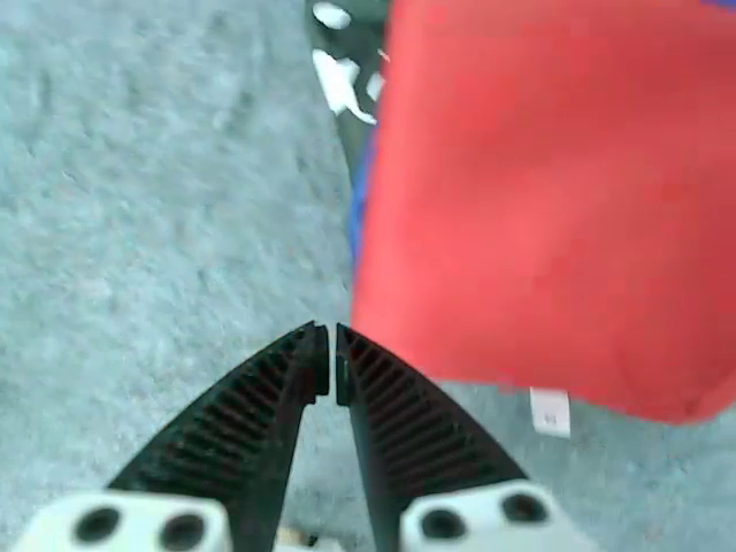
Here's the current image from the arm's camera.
Looking through the camera, the red shirt located at x=541, y=185 is about 18.3 centimetres away.
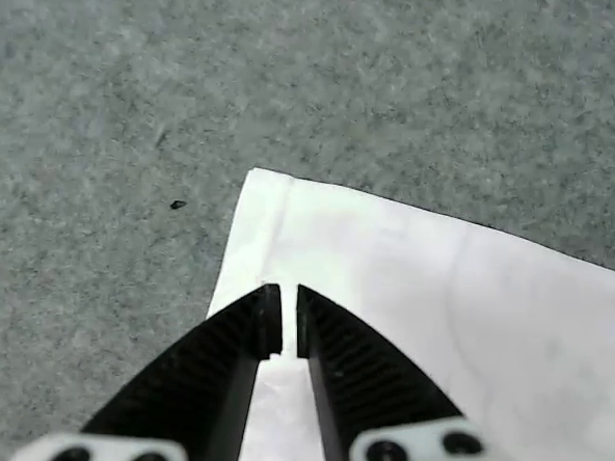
Looking through the camera, the white shirt located at x=428, y=289 is about 20.6 centimetres away.
